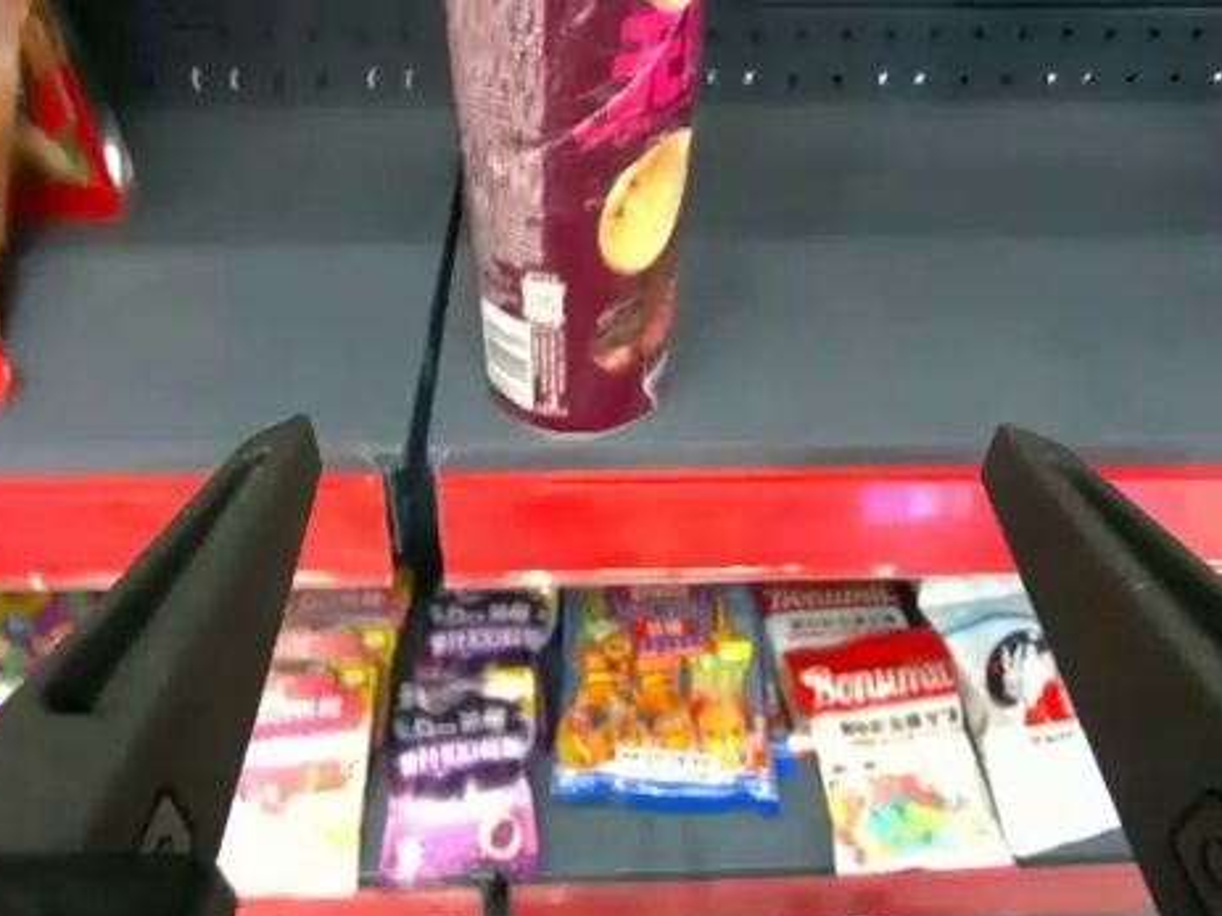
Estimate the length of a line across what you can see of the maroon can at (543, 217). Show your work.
True span ≈ 6.3 cm
Edge pixels: (468, 217), (682, 217)
Span in the image = 682 - 468 = 214 px
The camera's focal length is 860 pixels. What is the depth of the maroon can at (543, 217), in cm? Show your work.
Distance from the camera = focal length × true span / span in the image = 860 × 6.3 / 214 = 25.3 cm
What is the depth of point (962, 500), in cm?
28.6
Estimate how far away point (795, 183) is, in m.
0.421
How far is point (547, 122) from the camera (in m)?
0.220
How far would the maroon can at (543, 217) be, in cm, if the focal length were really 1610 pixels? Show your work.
Distance from the camera = focal length × true span / span in the image = 1610 × 6.3 / 214 = 47.4 cm
